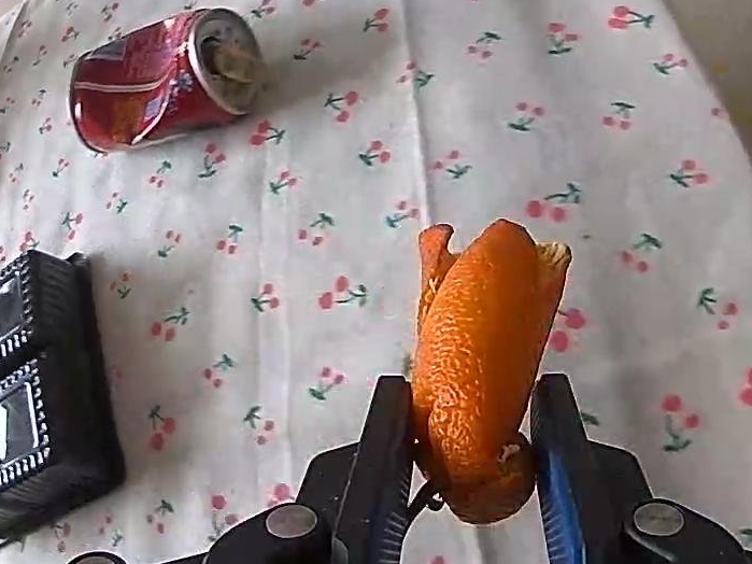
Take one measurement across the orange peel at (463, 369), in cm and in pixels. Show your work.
Actual size: about 2.2 cm
Edge pixels: (410, 366), (538, 375)
Size in the image = sqrt((538 - 410)^2 + (375 - 366)^2) = 128 px
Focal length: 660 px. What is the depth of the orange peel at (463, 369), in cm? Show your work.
Distance = focal length * actual size / size in the image = 660 * 2.2 / 128 = 11.3 cm
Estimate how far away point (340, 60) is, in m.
0.28
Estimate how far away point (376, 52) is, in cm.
27.0
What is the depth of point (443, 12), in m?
0.27
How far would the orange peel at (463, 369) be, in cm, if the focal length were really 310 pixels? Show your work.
Distance = focal length * actual size / size in the image = 310 * 2.2 / 128 = 5.3 cm
